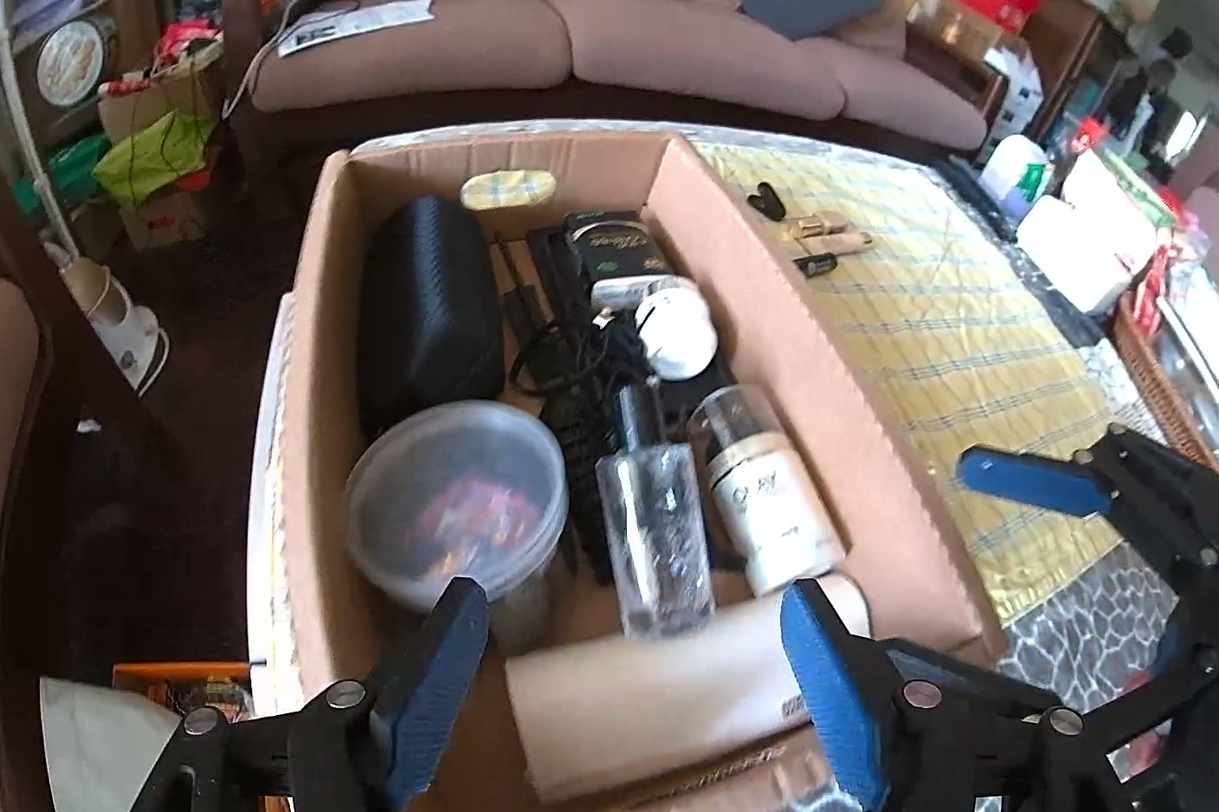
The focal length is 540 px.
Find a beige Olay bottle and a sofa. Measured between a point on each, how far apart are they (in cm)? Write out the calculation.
Beige Olay bottle: at (767, 501), depth ≈ 22.7 cm
Sofa: at (600, 42), depth ≈ 77.8 cm
Offset in the image plane ≈ 79.0 cm
Depth offset = 77.8 - 22.7 = 55.1 cm
Distance = √(offset in the image plane² + depth offset²) = √(79.0² + 55.1²) = 96.3 cm
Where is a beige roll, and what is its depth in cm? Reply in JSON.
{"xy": [663, 690], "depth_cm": 19.1}
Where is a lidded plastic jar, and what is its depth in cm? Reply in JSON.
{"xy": [458, 501], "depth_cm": 17.9}
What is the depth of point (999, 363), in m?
0.404
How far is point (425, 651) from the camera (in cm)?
8.6
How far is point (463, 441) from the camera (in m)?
0.195
